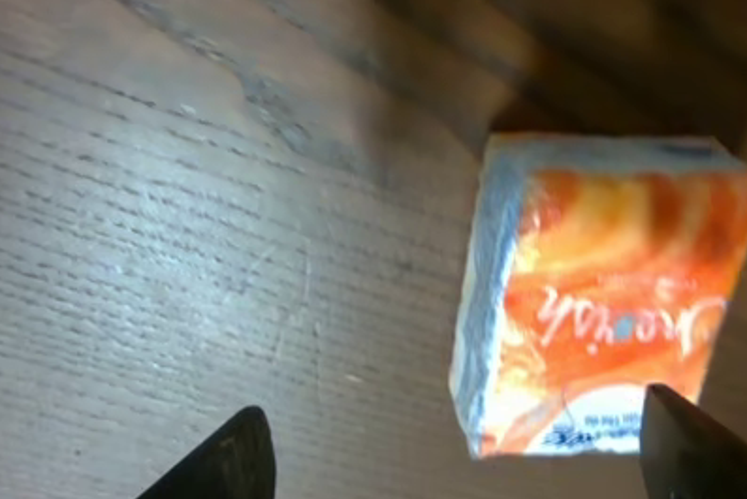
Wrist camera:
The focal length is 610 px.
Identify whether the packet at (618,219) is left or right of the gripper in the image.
right
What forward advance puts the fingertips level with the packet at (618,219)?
about 0.027 m
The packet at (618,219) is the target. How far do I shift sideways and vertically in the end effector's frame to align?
right by 0.032 m, up by 0.027 m
